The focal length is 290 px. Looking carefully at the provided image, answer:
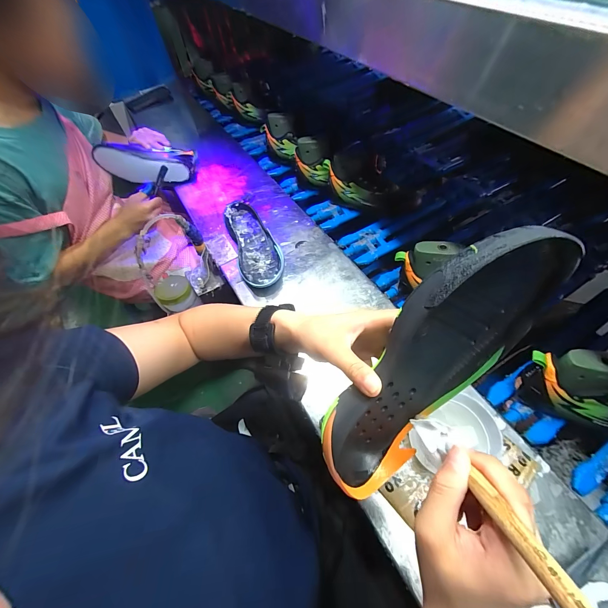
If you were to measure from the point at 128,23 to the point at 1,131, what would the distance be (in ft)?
3.150

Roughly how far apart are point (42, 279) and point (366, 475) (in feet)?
2.466

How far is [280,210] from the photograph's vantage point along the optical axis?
2.357 ft

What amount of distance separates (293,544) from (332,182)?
27.40 inches

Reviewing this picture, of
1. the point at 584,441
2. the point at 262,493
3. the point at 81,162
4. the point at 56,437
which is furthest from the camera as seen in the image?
the point at 81,162

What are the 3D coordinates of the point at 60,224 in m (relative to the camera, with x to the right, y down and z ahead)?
(-0.506, -0.166, 0.601)

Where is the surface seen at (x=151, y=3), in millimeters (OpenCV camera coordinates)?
(-540, -1063, 1024)

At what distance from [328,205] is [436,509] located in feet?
2.297

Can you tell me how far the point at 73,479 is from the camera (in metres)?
0.171

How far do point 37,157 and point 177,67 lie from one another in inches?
36.12

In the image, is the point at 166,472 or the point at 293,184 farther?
the point at 293,184

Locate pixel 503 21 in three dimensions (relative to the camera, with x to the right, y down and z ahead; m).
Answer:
(0.166, -0.236, 0.242)

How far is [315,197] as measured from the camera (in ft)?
2.681

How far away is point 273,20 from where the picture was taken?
1.681 feet

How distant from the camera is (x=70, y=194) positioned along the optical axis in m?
0.614

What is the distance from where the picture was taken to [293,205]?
72.4 cm

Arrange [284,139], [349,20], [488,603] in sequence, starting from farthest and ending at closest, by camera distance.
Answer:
[284,139] → [349,20] → [488,603]

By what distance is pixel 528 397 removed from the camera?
1.446 ft

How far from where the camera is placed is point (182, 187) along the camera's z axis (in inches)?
31.43

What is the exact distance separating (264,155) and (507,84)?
799 mm

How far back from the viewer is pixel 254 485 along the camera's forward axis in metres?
0.276

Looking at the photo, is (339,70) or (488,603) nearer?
(488,603)

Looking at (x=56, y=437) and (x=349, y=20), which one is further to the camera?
(x=349, y=20)
